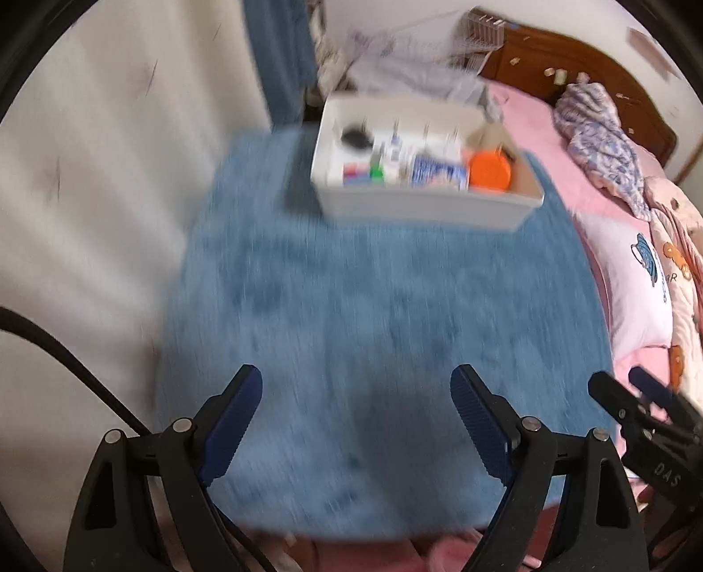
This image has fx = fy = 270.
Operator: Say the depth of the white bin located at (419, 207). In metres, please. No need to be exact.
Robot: 0.32m
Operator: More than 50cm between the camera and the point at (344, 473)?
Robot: No
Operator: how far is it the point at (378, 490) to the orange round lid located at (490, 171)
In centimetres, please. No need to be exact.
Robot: 44cm
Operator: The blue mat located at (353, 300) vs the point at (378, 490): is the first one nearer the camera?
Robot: No
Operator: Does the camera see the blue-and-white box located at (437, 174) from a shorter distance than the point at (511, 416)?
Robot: No
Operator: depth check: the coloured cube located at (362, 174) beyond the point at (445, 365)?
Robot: Yes
